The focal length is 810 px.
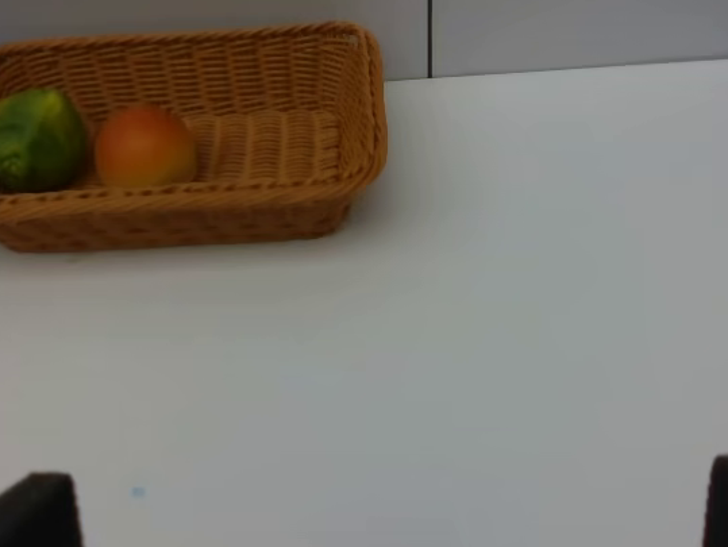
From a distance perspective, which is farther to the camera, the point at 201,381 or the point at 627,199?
the point at 627,199

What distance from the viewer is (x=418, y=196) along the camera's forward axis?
571 millimetres

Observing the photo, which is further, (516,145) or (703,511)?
(516,145)

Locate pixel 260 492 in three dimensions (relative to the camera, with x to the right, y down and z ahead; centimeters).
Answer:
(-5.3, 11.2, 41.6)

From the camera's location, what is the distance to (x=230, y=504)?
41.2 cm

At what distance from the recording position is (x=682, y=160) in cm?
57.8

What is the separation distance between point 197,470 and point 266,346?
0.290 feet

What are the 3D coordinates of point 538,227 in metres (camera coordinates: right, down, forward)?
(0.115, -0.030, 0.541)

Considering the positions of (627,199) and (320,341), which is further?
(627,199)

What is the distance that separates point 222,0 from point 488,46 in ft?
0.682

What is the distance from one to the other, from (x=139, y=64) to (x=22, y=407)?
0.921ft

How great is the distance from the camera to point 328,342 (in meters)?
0.483

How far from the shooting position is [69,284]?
1.748 feet

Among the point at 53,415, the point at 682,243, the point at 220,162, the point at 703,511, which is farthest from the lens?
the point at 220,162

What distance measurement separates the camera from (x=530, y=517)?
15.58 inches

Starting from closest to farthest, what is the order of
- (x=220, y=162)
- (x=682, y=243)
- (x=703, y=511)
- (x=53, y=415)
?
(x=703, y=511), (x=53, y=415), (x=682, y=243), (x=220, y=162)

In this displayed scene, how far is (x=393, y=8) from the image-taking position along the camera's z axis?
62.6cm

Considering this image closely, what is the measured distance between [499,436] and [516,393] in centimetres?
3.0

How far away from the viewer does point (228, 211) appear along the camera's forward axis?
50.1 cm

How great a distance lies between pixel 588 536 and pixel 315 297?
0.704ft

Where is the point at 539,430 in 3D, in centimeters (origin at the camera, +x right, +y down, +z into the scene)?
(9.3, 8.3, 43.0)

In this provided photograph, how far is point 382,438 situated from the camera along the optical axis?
17.06 inches

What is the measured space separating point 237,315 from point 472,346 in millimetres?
146
